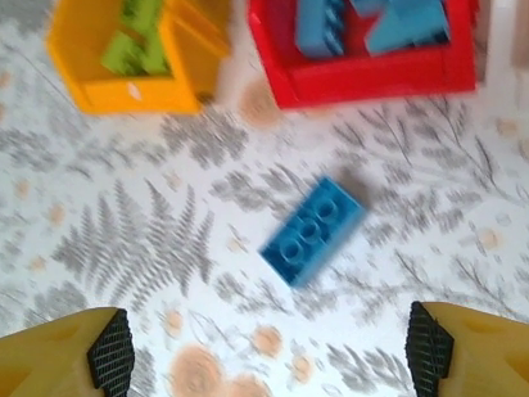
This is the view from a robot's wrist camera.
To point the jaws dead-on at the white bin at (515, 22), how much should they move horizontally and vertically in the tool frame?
Go 0.117 m to the right and 0.022 m up.
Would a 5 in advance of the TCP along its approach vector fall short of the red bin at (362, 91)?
Yes
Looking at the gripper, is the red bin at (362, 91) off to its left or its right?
The answer is right.
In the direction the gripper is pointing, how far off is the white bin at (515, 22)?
Approximately 0.162 m.
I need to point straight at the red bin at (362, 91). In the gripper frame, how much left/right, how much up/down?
In the tool frame, pointing the fingers straight at the red bin at (362, 91) calls for a shift of 0.059 m to the right and 0.029 m down.
